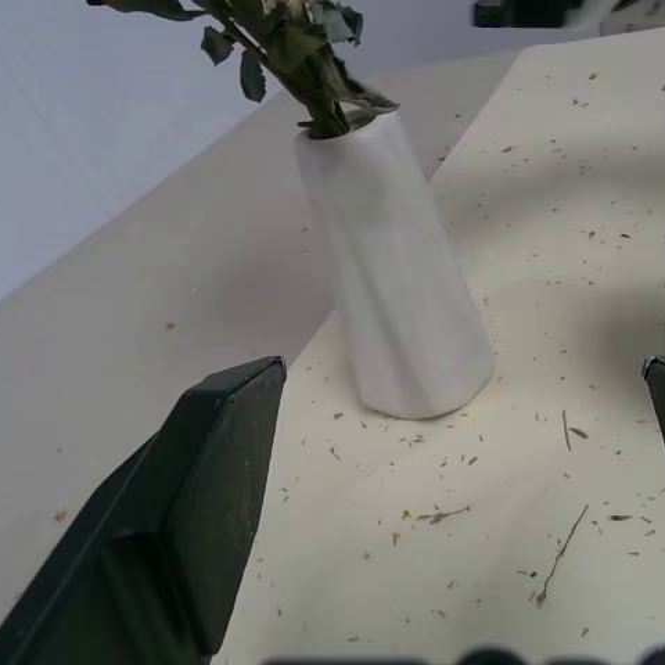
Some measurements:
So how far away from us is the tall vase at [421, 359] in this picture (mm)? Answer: ~228 millimeters.
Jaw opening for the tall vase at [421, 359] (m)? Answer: ~0.05 meters.
